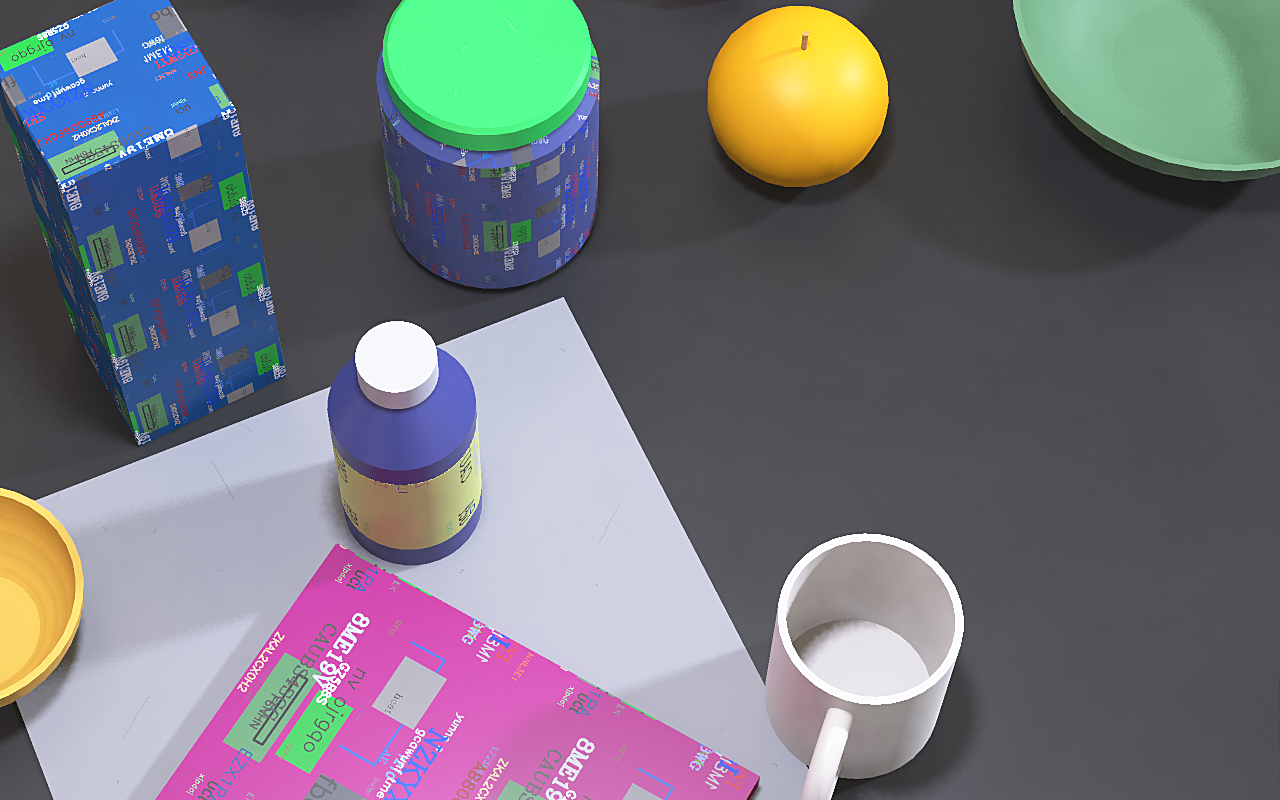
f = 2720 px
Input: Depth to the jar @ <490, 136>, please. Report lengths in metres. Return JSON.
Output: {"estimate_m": 1.05}
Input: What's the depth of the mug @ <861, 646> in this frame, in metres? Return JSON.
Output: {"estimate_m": 1.08}
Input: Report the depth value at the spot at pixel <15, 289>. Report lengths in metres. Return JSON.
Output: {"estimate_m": 1.15}
